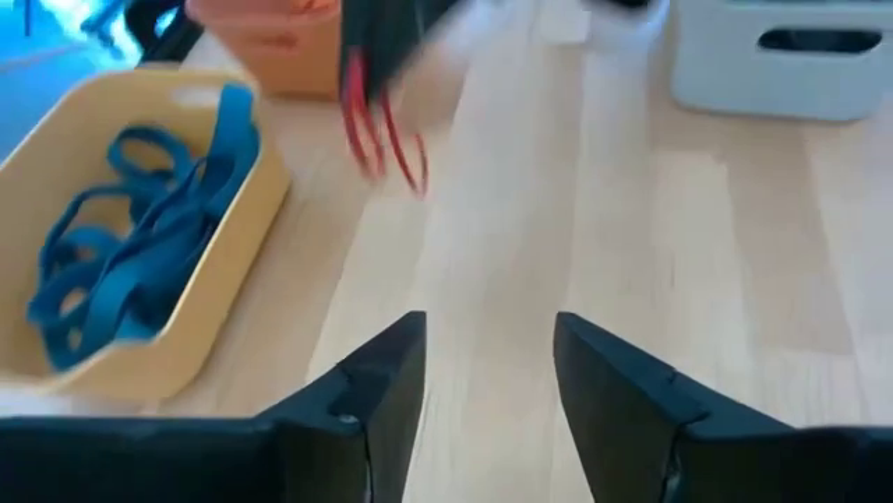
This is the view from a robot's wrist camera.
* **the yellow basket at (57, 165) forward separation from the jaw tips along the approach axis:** 0.20 m
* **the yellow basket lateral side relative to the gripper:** Left
